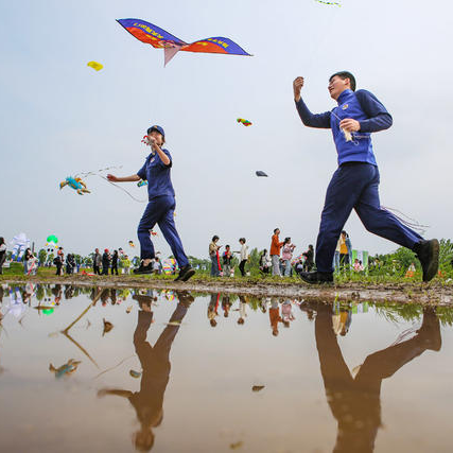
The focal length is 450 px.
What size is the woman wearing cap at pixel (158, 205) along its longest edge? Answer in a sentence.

The overall length of the woman wearing cap at pixel (158, 205) works out to 1.59 m.

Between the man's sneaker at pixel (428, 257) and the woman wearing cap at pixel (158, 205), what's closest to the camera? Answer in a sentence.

Of the man's sneaker at pixel (428, 257) and the woman wearing cap at pixel (158, 205), the lower depth value goes to the man's sneaker.

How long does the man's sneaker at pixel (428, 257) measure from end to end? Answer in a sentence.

Physically, the man's sneaker at pixel (428, 257) is about 0.29 m in length.

